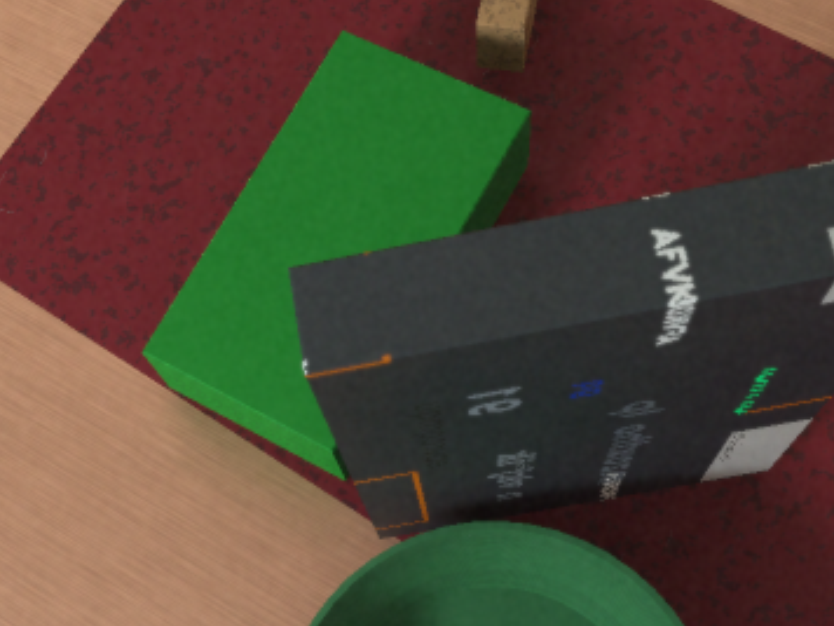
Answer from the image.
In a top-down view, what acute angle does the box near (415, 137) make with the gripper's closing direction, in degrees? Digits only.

59

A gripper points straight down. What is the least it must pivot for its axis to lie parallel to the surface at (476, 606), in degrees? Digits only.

90

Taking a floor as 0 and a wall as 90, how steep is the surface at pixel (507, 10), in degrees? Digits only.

0

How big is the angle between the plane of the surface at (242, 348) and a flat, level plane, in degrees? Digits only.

0

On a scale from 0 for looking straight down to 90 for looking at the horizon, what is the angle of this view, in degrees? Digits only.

22

